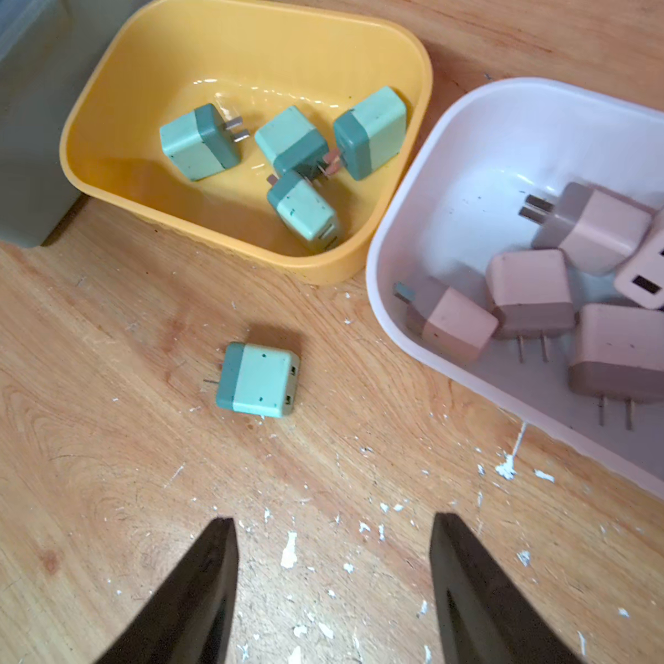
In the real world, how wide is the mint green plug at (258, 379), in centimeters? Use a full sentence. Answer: The width across the mint green plug at (258, 379) works out to 4.9 cm.
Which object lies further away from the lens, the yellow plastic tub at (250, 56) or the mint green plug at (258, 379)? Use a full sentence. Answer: Measured from the camera, the farther of the yellow plastic tub at (250, 56) and the mint green plug at (258, 379) is the yellow plastic tub.
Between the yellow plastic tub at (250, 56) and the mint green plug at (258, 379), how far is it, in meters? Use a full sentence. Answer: The vector from the mint green plug at (258, 379) to the yellow plastic tub at (250, 56) has a length of 0.245 m.
